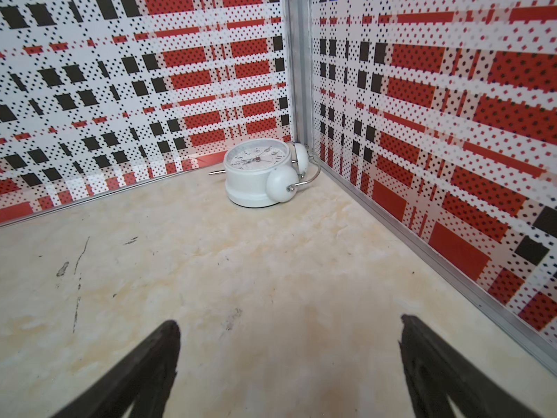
[request] Is the point at (323, 207) more in the foreground than the point at (495, 246)? (Y/N)
[reply] N.
[request] The point at (169, 342) vs the point at (539, 326), which is nearer the lens?
[reply] The point at (169, 342).
[request] Depth of the point at (61, 49) from the viewer in inches? No need to be exact. Write numbers in words.
[reply] Fourteen inches.
[request] camera distance: the point at (162, 334) less than the point at (408, 17)? (Y/N)
[reply] Y.
[request] How far is the point at (408, 17) located from the point at (169, 342) in inches? No need to be exact. Write numbers in words.
[reply] Fourteen inches.
